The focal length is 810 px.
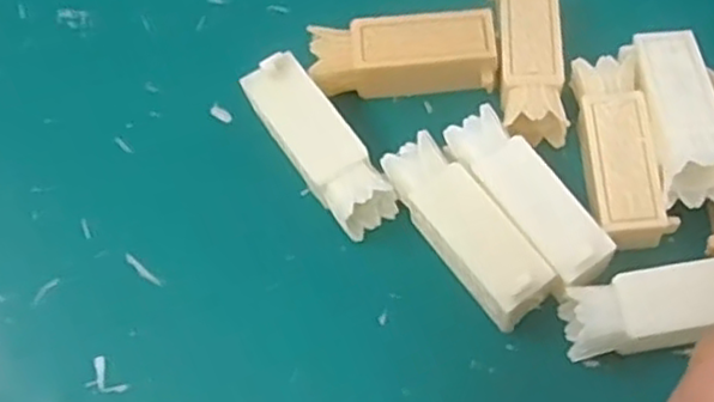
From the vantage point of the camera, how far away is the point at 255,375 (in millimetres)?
247

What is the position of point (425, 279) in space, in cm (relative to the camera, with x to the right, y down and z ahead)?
(2.2, 2.4, 25.1)

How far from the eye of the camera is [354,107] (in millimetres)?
278

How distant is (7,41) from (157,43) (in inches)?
2.10

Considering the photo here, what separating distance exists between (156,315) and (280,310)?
0.038 m

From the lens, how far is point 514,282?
0.225 meters

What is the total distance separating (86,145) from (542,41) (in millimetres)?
155

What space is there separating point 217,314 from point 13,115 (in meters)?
0.104

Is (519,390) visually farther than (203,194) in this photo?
No

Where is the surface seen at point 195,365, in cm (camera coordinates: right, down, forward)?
(-4.6, 4.9, 25.0)

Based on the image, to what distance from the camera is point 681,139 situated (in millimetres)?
230

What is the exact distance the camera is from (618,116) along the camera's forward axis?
0.246 meters

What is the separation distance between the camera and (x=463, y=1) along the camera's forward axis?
0.293 m

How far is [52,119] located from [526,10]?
164 mm

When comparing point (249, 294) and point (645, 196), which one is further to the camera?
point (249, 294)

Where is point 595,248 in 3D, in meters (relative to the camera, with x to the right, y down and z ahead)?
(0.069, 0.014, 0.225)

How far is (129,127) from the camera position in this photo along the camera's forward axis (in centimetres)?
28.7

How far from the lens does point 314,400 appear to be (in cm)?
24.1

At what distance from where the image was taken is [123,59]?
0.986 ft

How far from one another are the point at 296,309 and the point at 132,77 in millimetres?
105

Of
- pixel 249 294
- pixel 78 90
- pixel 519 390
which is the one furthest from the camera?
pixel 78 90

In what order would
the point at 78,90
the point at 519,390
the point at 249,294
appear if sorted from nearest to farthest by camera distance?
the point at 519,390
the point at 249,294
the point at 78,90

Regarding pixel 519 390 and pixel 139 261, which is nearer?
pixel 519 390
